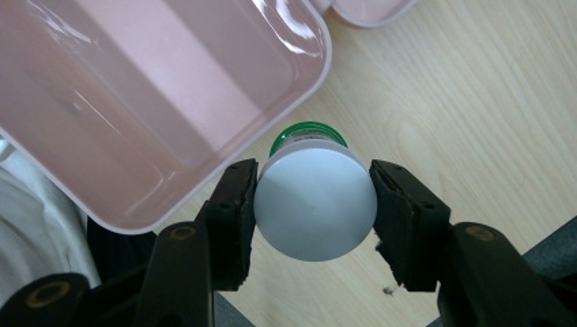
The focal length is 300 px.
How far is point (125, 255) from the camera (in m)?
0.363
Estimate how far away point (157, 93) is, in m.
0.266
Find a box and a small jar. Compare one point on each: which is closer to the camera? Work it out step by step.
Box: at (169, 102), depth ≈ 26.8 cm
Small jar: at (313, 205), depth ≈ 8.8 cm
Compare the depths: 8.8 < 26.8
Closer: small jar
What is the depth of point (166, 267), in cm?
5.7
